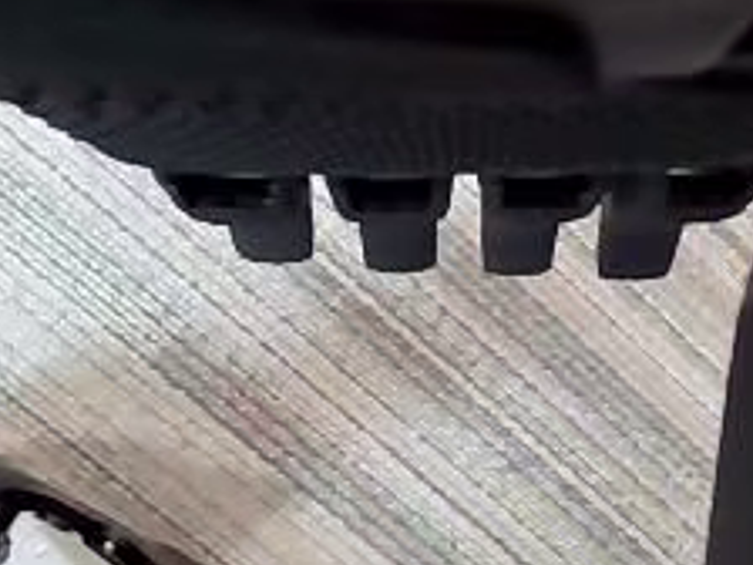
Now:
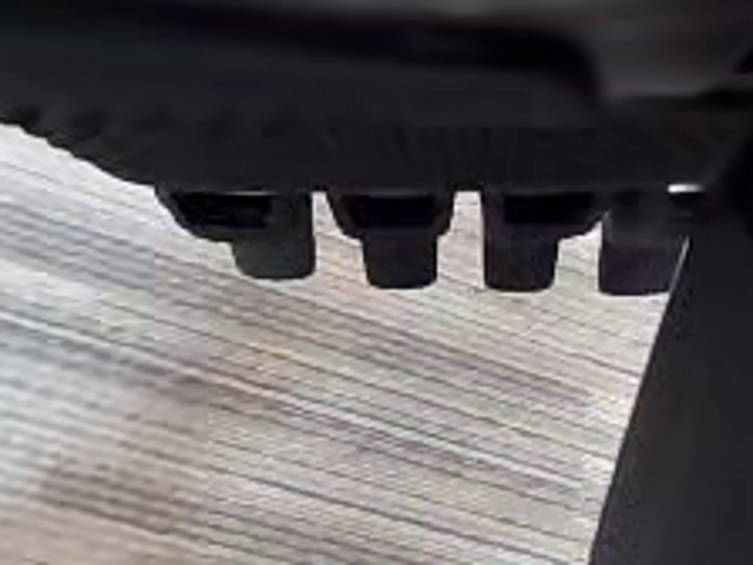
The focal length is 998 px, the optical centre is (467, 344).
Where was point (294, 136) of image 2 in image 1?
on the gripper
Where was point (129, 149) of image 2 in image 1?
on the gripper
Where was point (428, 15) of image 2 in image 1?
on the gripper
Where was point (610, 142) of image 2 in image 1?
on the gripper
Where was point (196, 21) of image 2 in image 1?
on the gripper
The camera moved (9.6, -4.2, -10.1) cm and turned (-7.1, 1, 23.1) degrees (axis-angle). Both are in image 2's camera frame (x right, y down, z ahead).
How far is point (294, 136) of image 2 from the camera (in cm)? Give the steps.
Match in image 1: it moves with the camera, so can't triangulate
Estimated depth ≈ 7.9 cm
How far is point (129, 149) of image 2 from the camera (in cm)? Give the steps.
Match in image 1: it moves with the camera, so can't triangulate
Estimated depth ≈ 8.1 cm
